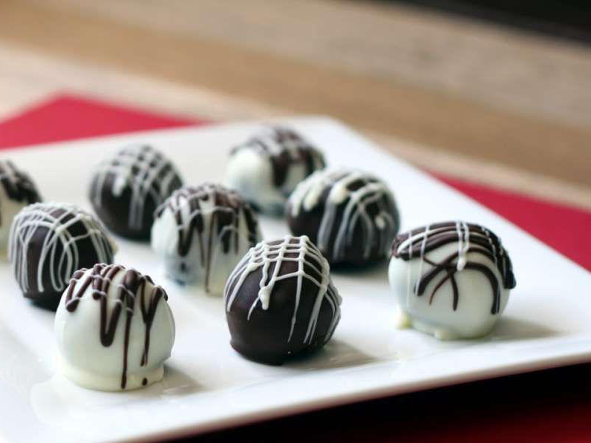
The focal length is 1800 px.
the oreo cake pop seen at [281, 300] width, estimated (centimeters):
3
range to the white chocolate truffle seen at [450, 279] (centimeters):
52
true width of the white chocolate truffle seen at [450, 279] (centimeters):
4
